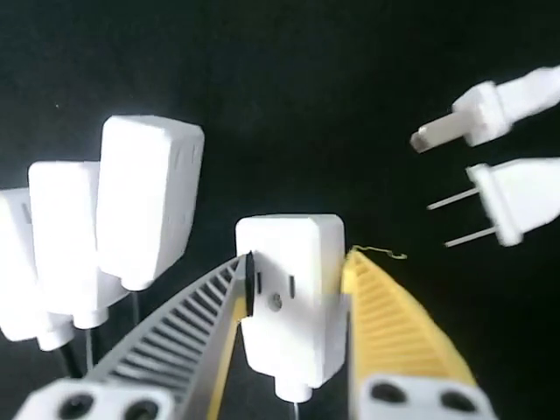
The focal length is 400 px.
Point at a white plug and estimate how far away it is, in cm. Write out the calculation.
Pixel: (150, 153)
Opposite edges: (141, 290), (154, 116)
Size in pixels = sqrt((154 - 141)^2 + (290 - 116)^2) = 174 px
Actual size ≈ 5.3 cm
Distance from the camera = focal length * actual size / size in pixels = 400 * 5.3 / 174 = 12.2 cm
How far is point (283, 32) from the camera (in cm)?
13.1
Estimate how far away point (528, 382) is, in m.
0.125
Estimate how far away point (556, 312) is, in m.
0.122
